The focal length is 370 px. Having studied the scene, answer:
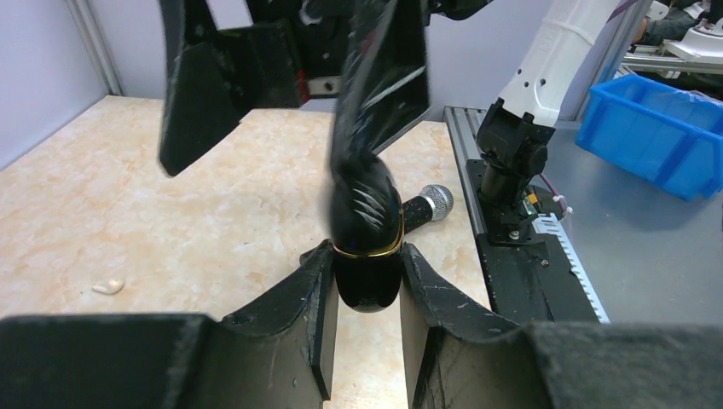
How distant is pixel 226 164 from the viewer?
0.602 m

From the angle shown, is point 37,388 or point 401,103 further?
point 401,103

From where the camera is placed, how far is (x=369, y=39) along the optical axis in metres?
0.148

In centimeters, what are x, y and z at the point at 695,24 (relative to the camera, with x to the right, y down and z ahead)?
(104.9, -57.7, 116.9)

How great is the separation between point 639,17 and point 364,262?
2.725 ft

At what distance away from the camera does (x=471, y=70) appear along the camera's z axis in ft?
2.506

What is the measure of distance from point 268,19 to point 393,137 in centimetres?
10.6

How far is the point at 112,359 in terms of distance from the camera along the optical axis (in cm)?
3.2

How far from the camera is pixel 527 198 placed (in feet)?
1.860

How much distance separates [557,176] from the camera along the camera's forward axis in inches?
25.04

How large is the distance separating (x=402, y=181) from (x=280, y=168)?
0.200 m

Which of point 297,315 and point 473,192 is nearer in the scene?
point 297,315

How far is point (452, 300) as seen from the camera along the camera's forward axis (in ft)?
0.287

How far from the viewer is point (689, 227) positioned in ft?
1.810

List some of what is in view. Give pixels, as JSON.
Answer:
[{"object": "gold band", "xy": [367, 255]}]

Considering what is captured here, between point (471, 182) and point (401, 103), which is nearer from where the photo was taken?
point (401, 103)

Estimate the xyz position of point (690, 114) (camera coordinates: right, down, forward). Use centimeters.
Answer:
(57.9, -16.1, 65.3)

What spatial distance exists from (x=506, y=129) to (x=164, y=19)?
0.396 meters
